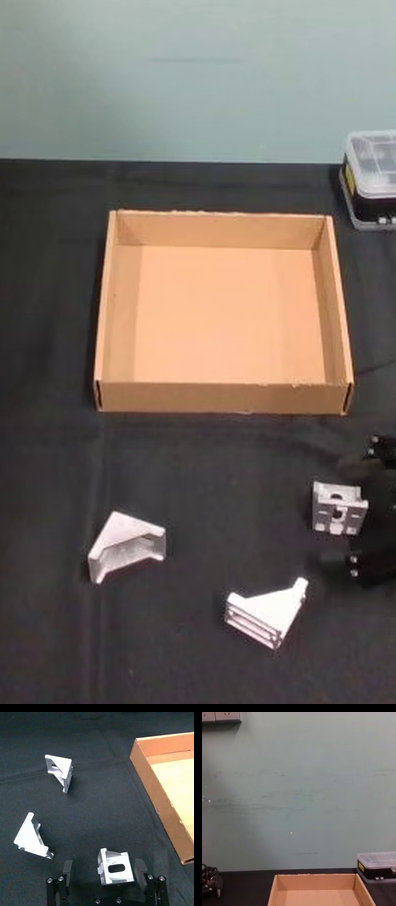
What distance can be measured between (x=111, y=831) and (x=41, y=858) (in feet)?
0.321

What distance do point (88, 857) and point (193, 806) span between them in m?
0.186

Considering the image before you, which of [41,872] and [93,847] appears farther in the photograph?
[93,847]

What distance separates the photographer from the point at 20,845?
17.1 cm

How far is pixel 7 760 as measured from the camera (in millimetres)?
264

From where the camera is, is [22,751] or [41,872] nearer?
[41,872]

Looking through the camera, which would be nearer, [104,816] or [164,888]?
[164,888]

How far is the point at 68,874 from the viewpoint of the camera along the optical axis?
141 mm

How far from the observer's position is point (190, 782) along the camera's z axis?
0.928 feet

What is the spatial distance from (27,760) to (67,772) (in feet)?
0.322

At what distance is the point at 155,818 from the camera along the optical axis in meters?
0.240

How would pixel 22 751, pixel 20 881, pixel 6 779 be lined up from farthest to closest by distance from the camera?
pixel 22 751
pixel 6 779
pixel 20 881

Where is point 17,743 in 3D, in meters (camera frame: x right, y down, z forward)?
(-0.145, -0.120, 0.285)

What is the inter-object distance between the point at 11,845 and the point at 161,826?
20.7cm

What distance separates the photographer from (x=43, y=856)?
19.3cm

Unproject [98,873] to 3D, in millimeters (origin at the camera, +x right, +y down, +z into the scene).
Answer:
(2, 78, 191)

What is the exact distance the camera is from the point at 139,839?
0.222 metres

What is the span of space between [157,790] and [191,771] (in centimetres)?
11.5

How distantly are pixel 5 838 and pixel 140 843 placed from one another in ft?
0.589

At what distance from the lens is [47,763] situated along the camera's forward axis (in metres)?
0.242

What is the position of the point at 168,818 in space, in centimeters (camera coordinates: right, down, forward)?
(9.8, 1.3, 22.0)

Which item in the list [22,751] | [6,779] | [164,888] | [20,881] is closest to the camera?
[164,888]

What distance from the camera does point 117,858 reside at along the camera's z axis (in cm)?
19.6
